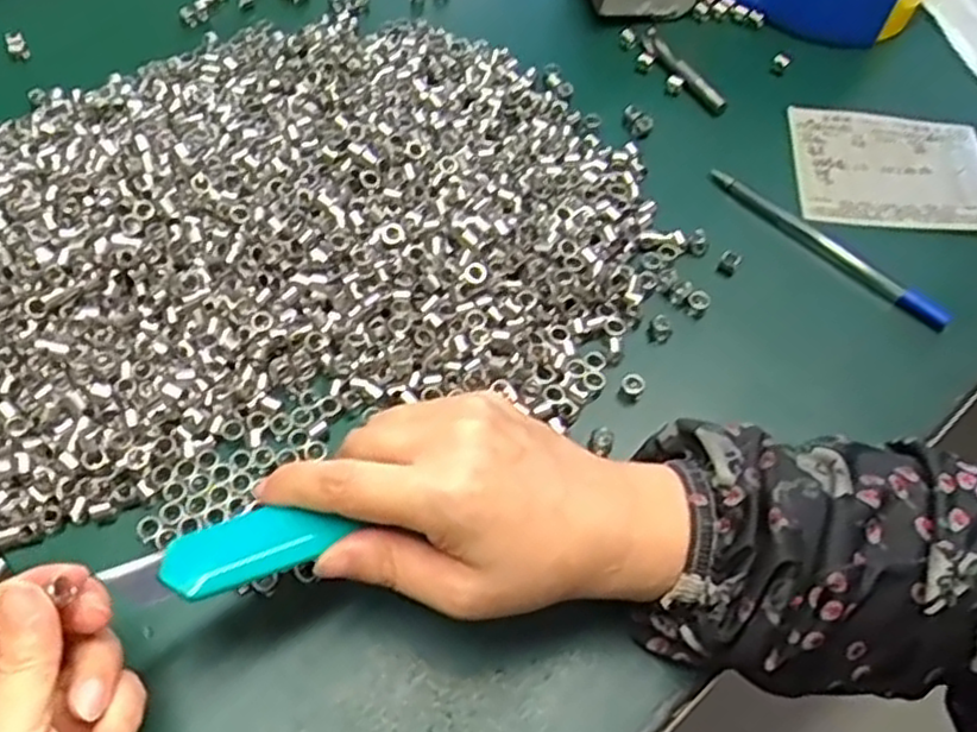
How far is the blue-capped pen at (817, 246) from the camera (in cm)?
42.7
